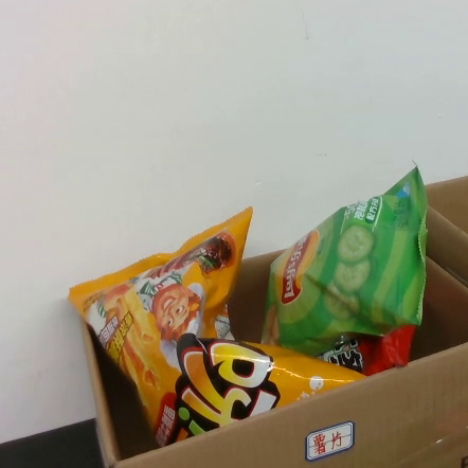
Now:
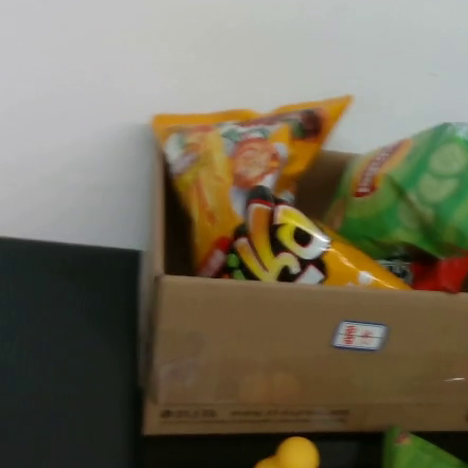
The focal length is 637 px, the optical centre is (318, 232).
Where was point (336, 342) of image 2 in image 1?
[309, 456]
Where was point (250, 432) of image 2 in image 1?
out of view
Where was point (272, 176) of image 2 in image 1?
[195, 319]
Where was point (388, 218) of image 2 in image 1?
[319, 314]
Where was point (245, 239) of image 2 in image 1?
[189, 390]
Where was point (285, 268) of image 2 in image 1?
[236, 403]
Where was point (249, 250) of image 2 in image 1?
[196, 398]
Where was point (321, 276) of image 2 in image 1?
[273, 398]
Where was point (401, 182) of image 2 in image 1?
[319, 279]
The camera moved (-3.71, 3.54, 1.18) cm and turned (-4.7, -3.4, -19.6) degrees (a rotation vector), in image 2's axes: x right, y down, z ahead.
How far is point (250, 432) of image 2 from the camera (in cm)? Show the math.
Match in image 1: out of view, so can't triangulate
Depth by eye ≈ 50.1 cm
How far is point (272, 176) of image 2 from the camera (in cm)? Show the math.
Match in image 1: (195, 319)
Lens distortion: small
Corrected for the turn = (195, 319) rotated by (4.7, 3.4, 19.6) degrees = (221, 228)
Parallax in y = 228 − 176 = 52 px
Pixels from centre = 228 − 232 = -4 px
Depth = (focal length × move down − pixels from centre × move ahead) / parallax = (637 × 3.54 − (-4) × 1.18) / 52 = (2254.98 − (-4.72)) / 52 = 2259.7 / 52 = 43.5 cm
